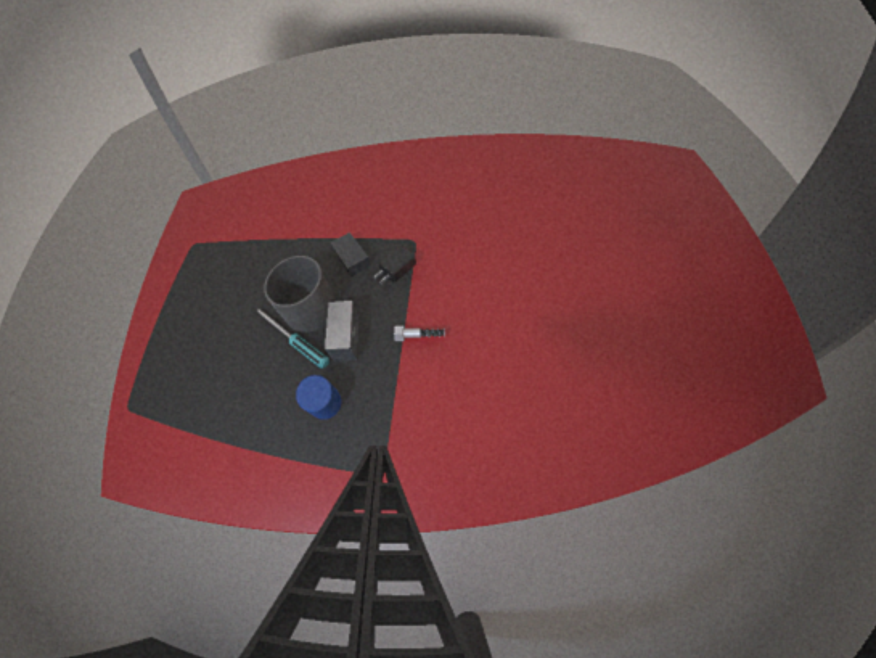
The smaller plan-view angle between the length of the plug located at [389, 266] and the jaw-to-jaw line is 45°.
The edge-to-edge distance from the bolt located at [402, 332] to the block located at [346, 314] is 5 cm.
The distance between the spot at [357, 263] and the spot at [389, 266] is 5 cm.
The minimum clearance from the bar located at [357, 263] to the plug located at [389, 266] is 2 cm.
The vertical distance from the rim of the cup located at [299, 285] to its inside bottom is 7 cm.
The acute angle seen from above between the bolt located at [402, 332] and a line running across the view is 1°.
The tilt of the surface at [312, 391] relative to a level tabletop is 0°.
